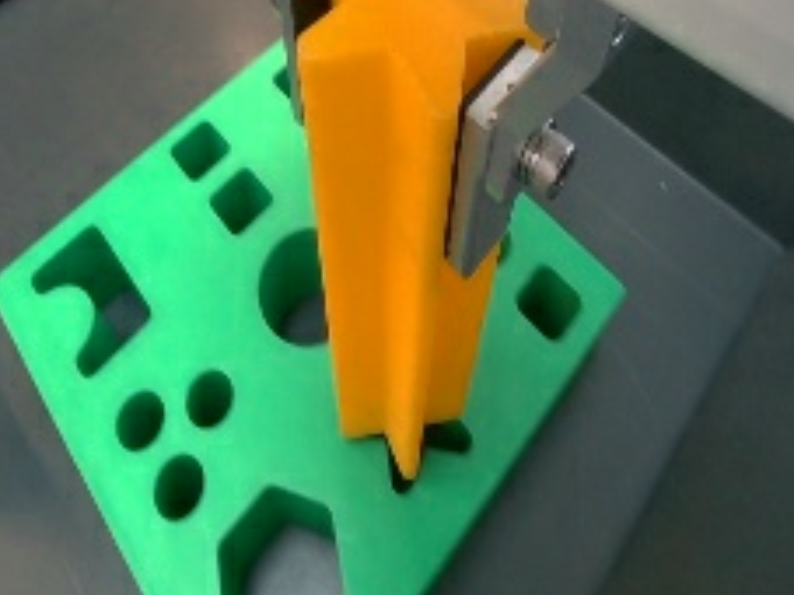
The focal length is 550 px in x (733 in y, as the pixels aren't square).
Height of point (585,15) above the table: 22.5 cm.
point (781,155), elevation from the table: 3.9 cm.
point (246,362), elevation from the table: 5.0 cm.
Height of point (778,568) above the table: 5.6 cm.
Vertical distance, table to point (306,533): 0.0 cm.
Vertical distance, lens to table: 28.4 cm.
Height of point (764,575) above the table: 5.4 cm.
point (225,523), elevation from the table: 5.0 cm.
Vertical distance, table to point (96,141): 0.0 cm.
